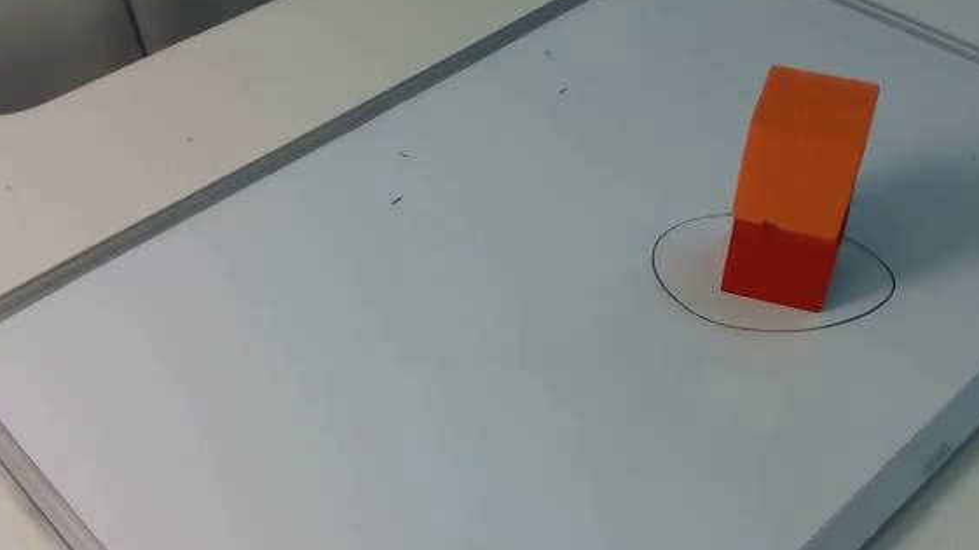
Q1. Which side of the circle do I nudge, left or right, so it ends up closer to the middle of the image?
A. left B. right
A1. B

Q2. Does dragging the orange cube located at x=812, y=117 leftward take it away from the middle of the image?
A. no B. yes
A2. A

